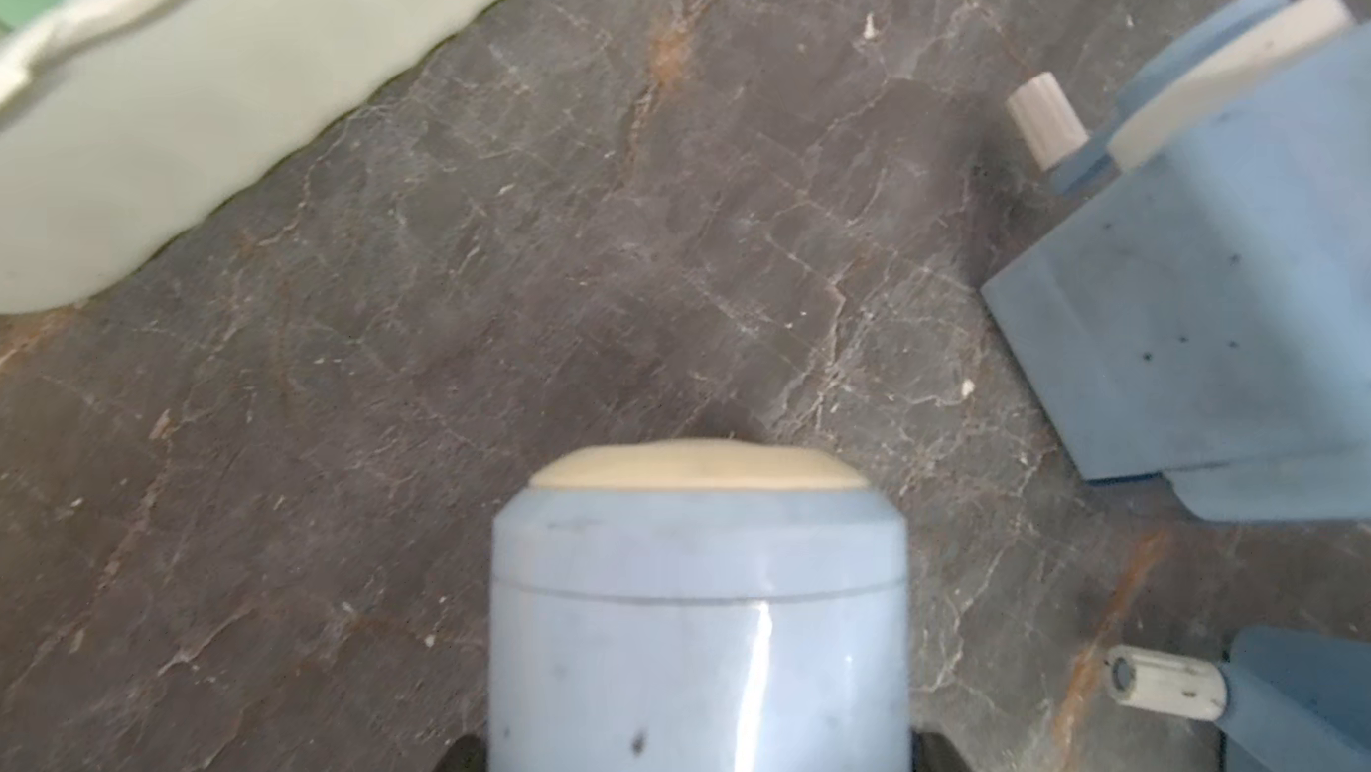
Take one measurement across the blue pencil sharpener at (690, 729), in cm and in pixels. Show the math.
Actual size ≈ 5.0 cm
Endpoints: (487, 729), (909, 729)
Size in the image = 909 − 487 = 422 px
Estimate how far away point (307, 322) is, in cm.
16.1
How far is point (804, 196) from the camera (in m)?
0.171
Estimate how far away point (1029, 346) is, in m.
0.155
